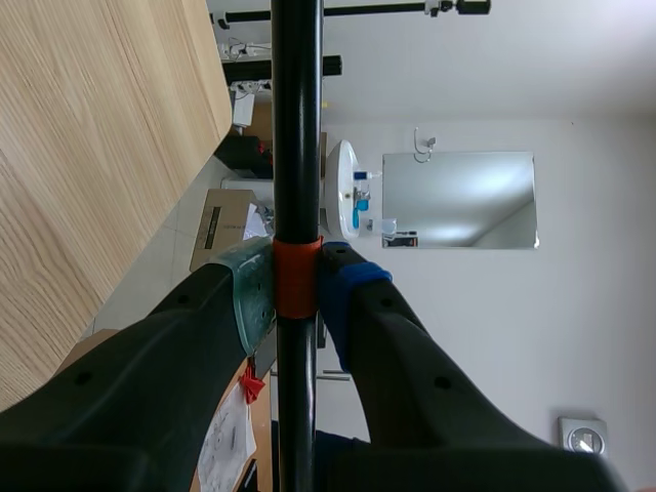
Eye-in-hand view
Where in the image can you see a black rod?
Answer: 295,134
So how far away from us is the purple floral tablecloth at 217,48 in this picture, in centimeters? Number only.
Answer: Not found
Checking: how far is the spot at 568,403 from my camera right now, in centimeters? Number only.
Answer: 215
Which is the more distant of the spot at 518,155 and the spot at 613,51?
Answer: spot at 518,155
